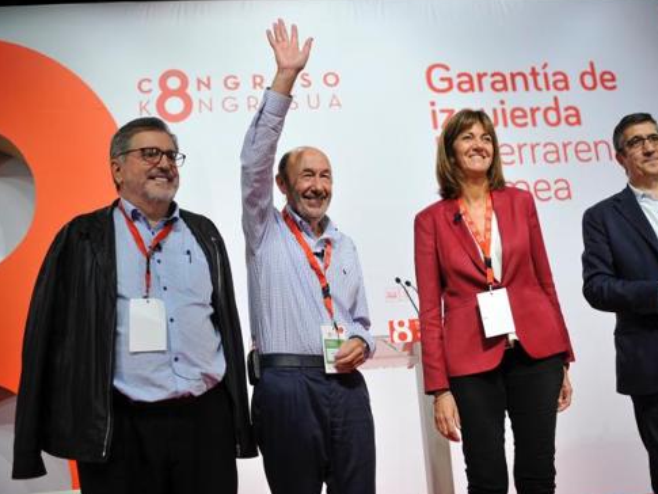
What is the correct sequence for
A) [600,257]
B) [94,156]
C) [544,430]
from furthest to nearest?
[94,156], [600,257], [544,430]

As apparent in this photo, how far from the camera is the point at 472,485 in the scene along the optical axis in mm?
2003

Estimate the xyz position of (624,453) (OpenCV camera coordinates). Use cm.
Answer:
(167, 117, 402)

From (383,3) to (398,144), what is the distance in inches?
36.7

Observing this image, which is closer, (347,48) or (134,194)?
(134,194)

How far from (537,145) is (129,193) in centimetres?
290

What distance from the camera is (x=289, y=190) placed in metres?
2.37

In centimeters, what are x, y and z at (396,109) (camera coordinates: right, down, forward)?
(40, -82, 427)

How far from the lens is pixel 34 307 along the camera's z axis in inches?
76.9

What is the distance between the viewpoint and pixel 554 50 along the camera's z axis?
449 cm

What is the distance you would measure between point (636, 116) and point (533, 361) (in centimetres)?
114

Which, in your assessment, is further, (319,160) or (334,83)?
(334,83)

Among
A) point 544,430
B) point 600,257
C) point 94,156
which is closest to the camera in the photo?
point 544,430

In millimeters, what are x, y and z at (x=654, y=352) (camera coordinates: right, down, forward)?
(1043, 337, 2279)

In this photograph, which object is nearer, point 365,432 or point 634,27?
point 365,432

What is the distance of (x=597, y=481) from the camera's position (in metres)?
3.98

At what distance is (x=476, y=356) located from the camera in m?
2.03

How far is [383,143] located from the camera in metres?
4.20

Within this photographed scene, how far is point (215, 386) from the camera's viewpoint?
2011 millimetres

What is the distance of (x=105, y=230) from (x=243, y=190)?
43 cm

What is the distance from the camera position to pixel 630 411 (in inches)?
161

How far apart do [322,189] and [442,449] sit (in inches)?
54.7

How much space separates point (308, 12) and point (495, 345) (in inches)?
116
